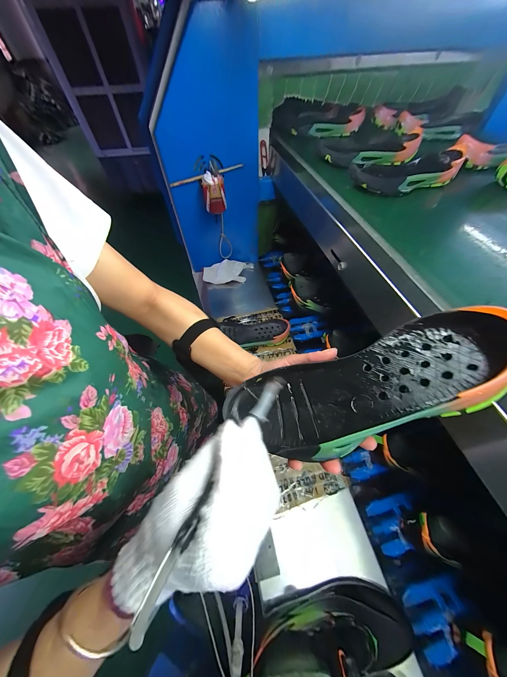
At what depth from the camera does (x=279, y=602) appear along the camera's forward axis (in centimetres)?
40.2

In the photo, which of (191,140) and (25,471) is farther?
(191,140)

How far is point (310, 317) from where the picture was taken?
2.670ft

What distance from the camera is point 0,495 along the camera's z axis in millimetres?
132

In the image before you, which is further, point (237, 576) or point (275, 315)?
point (275, 315)

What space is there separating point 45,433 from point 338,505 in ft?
1.835

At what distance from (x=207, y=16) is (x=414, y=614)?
1.292 meters

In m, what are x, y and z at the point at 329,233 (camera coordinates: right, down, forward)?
(0.160, -0.218, 0.459)

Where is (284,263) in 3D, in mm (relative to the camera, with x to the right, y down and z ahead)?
(126, -296, 874)

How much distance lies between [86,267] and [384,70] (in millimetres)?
914

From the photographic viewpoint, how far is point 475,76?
25.30 inches

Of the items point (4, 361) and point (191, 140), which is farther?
point (191, 140)

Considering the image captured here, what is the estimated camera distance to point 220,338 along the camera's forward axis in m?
0.340

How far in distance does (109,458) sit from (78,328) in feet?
0.386

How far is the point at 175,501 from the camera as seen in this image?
170mm

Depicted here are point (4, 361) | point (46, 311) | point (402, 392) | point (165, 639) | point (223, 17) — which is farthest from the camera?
point (165, 639)

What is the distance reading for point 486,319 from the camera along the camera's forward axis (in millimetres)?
187

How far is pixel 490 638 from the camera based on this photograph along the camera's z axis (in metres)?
0.347

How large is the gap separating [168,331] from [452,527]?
26.32 inches

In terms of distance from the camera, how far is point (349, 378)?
0.234 metres

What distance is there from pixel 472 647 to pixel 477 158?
0.943 metres

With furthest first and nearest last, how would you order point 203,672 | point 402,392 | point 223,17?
point 203,672 > point 223,17 > point 402,392

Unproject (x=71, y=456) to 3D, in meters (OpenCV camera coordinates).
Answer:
(-0.135, 0.088, 0.166)
